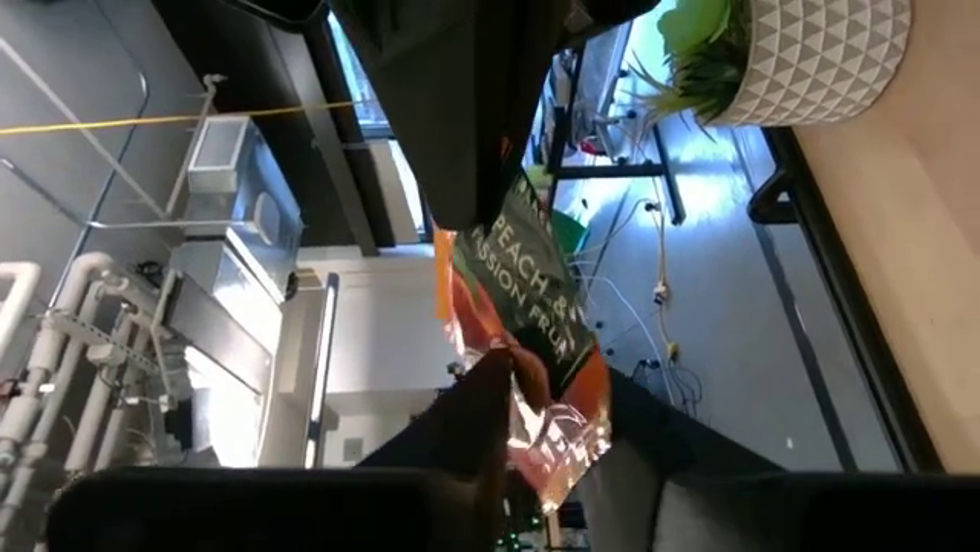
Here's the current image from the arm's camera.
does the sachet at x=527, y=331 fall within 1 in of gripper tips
yes
